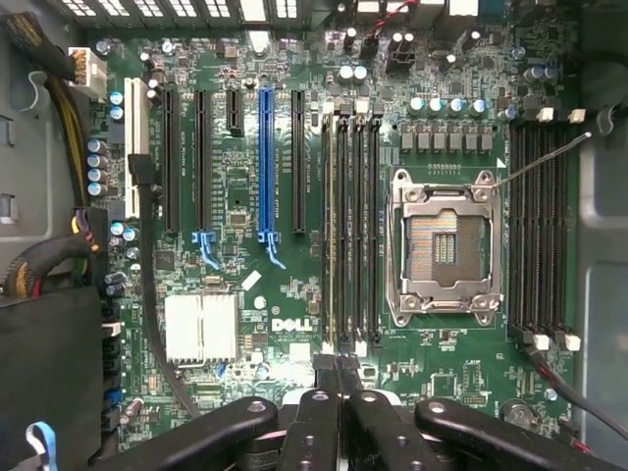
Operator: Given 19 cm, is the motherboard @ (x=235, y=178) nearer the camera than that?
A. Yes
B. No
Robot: B
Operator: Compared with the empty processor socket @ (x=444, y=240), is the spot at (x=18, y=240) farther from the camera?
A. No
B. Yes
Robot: A
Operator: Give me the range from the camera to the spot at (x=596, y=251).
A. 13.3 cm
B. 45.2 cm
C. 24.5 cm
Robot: C
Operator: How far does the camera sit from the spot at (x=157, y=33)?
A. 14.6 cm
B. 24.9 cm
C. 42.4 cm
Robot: B
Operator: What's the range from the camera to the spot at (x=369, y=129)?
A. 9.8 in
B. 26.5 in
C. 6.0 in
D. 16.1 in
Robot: A
